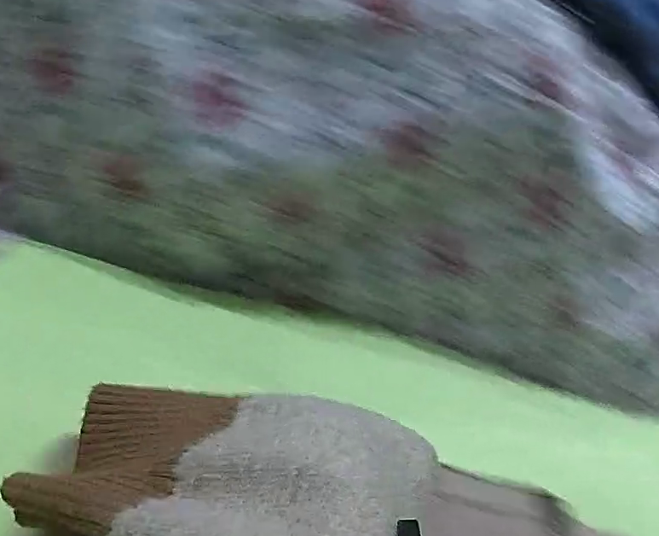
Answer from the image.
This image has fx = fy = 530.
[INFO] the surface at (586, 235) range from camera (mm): 463
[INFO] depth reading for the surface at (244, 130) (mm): 385
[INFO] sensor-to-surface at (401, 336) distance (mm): 479
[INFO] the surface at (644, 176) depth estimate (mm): 470
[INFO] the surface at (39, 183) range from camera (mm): 415
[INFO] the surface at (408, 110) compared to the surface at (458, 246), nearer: surface at (408, 110)
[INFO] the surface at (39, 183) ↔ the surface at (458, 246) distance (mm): 376
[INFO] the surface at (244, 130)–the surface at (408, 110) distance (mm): 123
